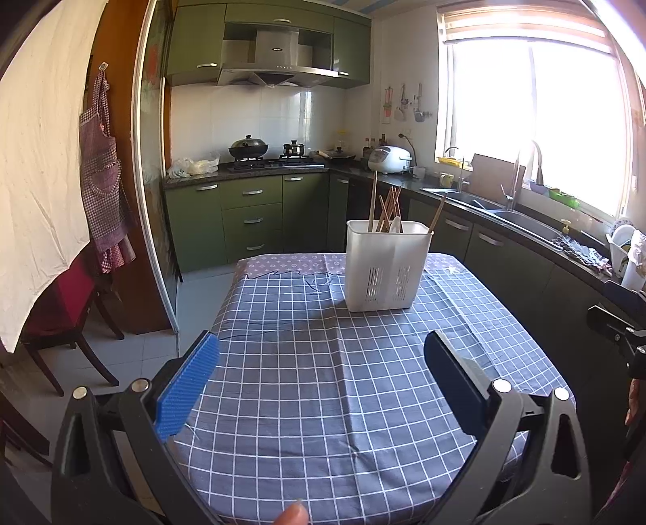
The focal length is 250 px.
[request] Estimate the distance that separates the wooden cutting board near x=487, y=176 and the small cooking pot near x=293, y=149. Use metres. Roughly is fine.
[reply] 1.50m
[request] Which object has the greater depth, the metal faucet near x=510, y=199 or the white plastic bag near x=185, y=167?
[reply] the white plastic bag
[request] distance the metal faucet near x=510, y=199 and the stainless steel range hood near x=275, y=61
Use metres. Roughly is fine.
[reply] 1.92m
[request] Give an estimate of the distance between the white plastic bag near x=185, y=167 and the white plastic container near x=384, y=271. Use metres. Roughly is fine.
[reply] 1.78m
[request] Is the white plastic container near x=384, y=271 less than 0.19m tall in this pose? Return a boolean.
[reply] true
